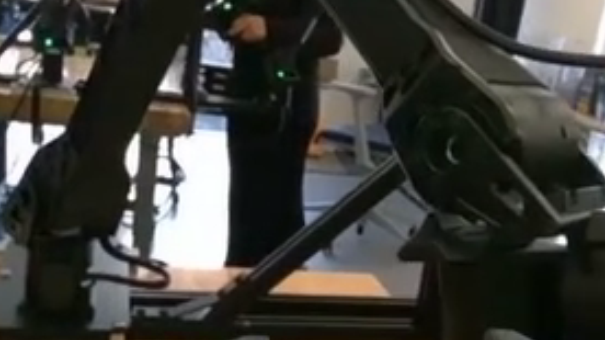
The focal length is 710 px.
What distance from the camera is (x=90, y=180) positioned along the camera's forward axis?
583 mm

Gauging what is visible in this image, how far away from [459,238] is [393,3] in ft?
0.366

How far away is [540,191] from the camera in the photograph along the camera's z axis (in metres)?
0.291

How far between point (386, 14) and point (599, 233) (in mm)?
137

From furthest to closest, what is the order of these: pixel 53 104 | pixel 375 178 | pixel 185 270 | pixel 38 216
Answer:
pixel 53 104 > pixel 185 270 > pixel 375 178 > pixel 38 216

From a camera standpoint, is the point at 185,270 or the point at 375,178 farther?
the point at 185,270

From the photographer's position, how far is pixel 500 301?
292mm

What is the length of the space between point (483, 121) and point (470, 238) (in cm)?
4.9

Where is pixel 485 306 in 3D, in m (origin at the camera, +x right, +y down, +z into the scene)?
(0.078, 0.058, 0.296)

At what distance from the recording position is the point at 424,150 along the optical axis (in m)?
0.305

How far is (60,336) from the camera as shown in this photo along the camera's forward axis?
23.84 inches

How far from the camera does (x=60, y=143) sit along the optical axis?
0.579m

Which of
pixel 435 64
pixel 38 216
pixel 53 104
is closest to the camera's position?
pixel 435 64

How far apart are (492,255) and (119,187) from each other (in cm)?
38.4

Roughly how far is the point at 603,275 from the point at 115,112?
38.7 centimetres

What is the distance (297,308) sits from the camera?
71.0 centimetres

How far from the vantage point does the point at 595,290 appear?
0.876 ft

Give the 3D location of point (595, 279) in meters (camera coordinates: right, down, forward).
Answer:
(0.113, 0.042, 0.268)

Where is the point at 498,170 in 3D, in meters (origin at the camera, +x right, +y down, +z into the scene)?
(0.079, 0.000, 0.285)

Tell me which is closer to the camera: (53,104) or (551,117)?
(551,117)

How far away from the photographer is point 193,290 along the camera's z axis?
70.4 centimetres

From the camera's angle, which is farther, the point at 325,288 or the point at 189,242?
the point at 189,242

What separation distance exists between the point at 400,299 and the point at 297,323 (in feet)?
0.476
